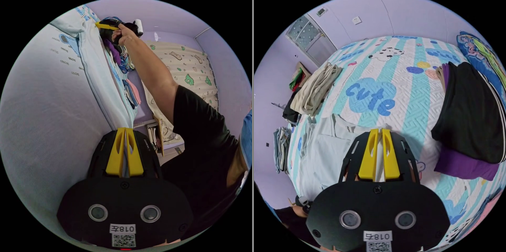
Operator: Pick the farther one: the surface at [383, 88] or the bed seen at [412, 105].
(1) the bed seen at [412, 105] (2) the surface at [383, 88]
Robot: (2)
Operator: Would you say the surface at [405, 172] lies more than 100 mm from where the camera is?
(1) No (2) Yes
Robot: (1)
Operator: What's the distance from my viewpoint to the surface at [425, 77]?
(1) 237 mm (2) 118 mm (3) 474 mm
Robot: (1)
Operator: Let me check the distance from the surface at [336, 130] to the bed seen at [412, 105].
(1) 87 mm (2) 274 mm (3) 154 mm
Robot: (2)
